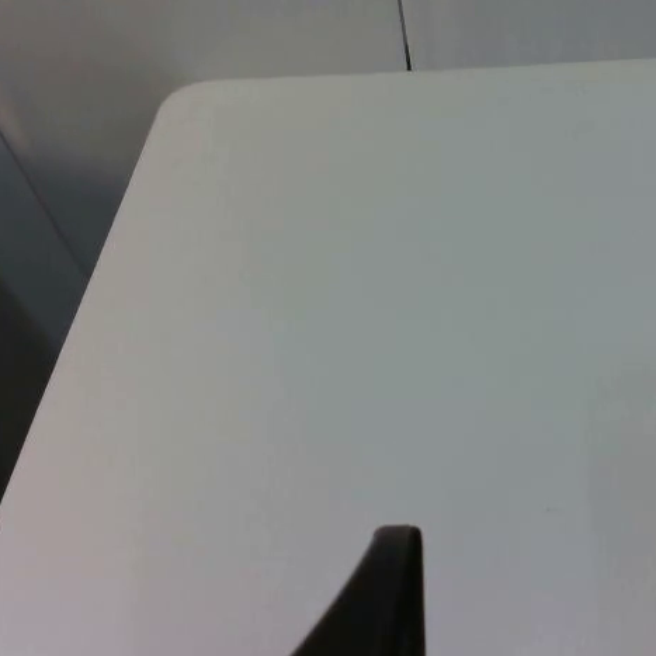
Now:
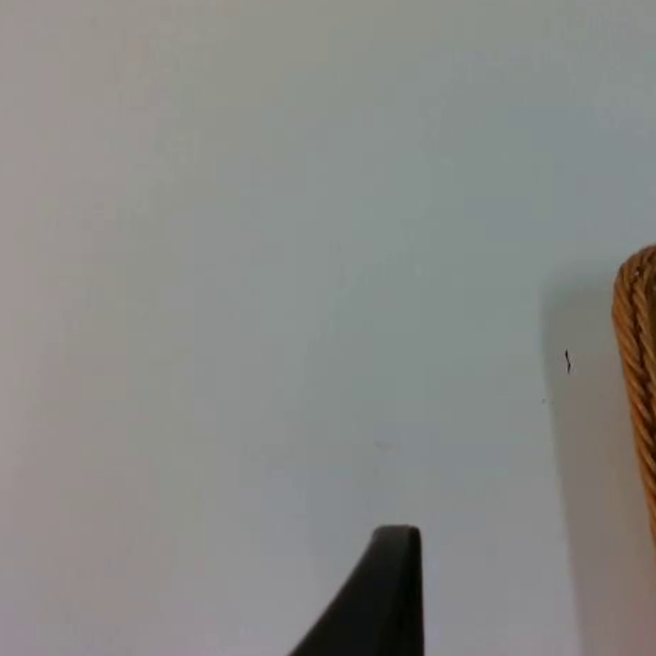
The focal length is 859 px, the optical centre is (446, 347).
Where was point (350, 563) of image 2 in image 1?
[525, 608]
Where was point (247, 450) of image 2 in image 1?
[434, 507]
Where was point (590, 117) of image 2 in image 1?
out of view
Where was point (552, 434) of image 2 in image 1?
out of view
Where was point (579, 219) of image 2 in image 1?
out of view
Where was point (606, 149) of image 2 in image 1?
out of view
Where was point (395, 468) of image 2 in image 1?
[564, 527]
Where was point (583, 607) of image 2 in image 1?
out of view
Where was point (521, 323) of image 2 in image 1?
out of view
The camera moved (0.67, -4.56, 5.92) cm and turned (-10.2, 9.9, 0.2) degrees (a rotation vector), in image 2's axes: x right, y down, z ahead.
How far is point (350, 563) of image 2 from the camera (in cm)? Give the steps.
Match in image 1: (525, 608)
Lens distortion: small
Without the rotation = (525, 608) rotated by (10.2, -9.9, -0.2) degrees = (376, 447)
Parallax in y = 447 - 563 = -116 px
Pixels from centre = 447 - 347 = 100 px
Depth = (focal length × move down - pixels from centre × move ahead) / parallax = (859 × (-4.56) - 100 × 5.92) / (-116) = (-3917.04 - 592) / (-116) = -4509.04 / (-116) = 38.9 cm
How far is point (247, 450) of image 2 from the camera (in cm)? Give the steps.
Match in image 1: (434, 507)
Lens distortion: small
Without the rotation = (434, 507) rotated by (10.2, -9.9, -0.2) degrees = (285, 354)
Parallax in y = 354 - 450 = -96 px
Pixels from centre = 354 - 347 = 7 px
Depth = (focal length × move down - pixels from centre × move ahead) / parallax = (859 × (-4.56) - 7 × 5.92) / (-96) = (-3917.04 - 41.44) / (-96) = -3958.48 / (-96) = 41.2 cm
